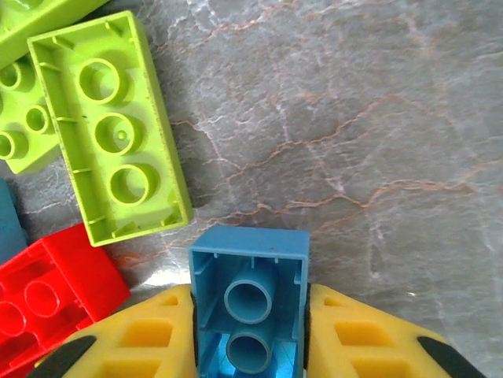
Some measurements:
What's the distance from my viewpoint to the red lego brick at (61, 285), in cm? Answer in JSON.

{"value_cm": 9.7}

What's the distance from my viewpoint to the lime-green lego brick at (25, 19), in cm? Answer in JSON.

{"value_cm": 8.9}

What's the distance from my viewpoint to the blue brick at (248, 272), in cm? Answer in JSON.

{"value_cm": 8.5}

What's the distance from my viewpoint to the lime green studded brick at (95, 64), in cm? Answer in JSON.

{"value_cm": 9.1}

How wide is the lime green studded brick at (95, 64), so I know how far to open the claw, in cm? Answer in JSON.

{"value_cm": 3.2}

